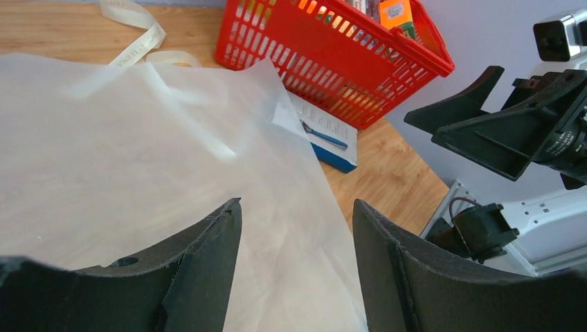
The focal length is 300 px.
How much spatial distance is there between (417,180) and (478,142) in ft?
1.580

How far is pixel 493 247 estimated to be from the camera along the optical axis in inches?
19.26

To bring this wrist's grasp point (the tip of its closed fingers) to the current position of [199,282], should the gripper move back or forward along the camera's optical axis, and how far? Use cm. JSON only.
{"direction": "back", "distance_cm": 6.4}

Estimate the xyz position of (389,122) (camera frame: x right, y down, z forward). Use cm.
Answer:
(25.1, -12.8, 83.0)

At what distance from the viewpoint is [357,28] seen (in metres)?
0.511

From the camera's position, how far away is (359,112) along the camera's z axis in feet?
2.213

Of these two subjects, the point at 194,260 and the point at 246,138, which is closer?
the point at 194,260

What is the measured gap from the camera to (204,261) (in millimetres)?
90

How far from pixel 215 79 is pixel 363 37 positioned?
0.273 metres

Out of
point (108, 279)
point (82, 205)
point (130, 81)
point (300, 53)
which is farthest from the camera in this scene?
point (300, 53)

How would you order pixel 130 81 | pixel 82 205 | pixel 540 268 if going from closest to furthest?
pixel 82 205 → pixel 130 81 → pixel 540 268

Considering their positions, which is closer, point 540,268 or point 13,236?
point 13,236

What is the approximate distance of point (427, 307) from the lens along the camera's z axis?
0.063 m

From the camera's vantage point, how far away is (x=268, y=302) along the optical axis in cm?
38.5

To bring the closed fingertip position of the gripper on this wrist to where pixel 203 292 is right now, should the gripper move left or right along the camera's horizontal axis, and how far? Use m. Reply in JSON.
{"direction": "left", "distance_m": 0.027}

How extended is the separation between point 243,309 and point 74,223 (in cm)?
21.6

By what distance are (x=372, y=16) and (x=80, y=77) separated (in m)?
0.612

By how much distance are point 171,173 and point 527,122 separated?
1.354ft

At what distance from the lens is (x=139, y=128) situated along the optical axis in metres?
0.432

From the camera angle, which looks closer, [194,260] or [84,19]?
[194,260]

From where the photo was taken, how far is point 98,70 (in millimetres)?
452

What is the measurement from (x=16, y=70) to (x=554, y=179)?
1.025 m

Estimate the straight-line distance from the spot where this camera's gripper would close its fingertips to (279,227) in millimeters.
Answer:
318

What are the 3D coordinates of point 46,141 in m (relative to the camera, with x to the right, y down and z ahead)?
(-0.307, -0.033, 0.358)

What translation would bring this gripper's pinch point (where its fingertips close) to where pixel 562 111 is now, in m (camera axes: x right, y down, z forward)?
(0.220, -0.065, 0.096)

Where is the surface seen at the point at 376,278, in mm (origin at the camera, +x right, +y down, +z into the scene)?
(27, 38, 102)

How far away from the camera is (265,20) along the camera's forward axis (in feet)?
1.695
